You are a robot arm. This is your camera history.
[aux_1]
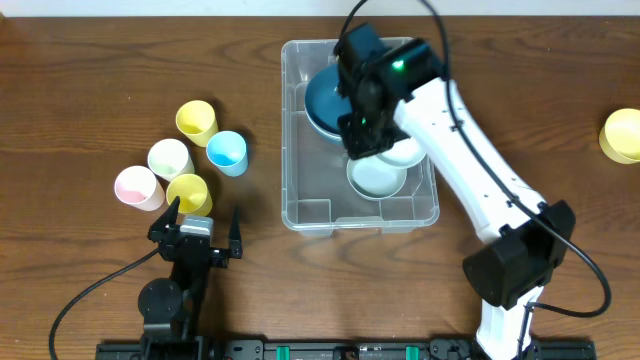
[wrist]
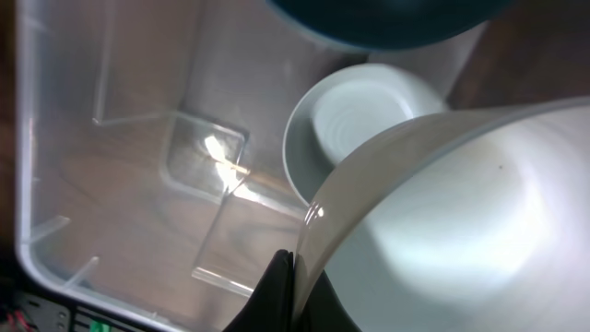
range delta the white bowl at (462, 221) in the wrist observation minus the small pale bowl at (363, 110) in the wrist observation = -118 millimeters
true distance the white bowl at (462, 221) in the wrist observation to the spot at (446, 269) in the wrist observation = 25 millimeters
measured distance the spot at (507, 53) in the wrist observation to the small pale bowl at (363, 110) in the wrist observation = 115 millimeters
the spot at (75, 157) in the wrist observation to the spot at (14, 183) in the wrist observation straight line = 87 millimeters
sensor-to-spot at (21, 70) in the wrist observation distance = 273 millimeters
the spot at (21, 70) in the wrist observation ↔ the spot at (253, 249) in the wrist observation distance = 276 millimeters
